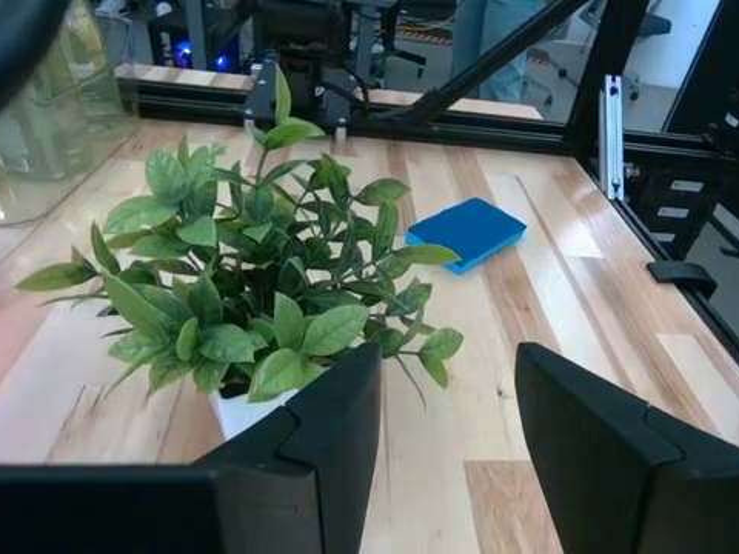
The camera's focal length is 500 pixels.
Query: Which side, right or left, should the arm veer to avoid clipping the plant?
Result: right
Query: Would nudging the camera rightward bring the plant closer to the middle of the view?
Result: no
